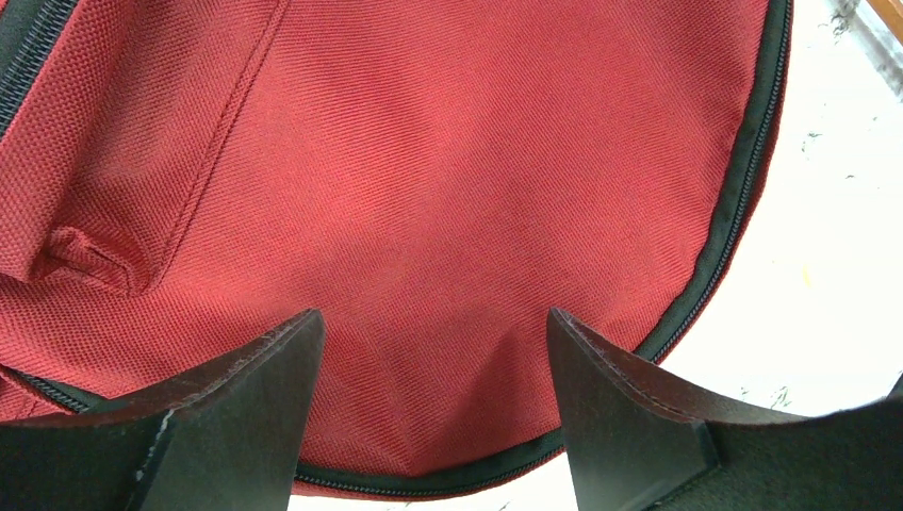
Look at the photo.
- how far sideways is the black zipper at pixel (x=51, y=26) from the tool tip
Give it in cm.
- left: 9.0cm
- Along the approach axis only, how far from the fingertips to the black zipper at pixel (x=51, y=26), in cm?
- 3.3cm
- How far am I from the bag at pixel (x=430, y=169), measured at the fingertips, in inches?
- 2.2in
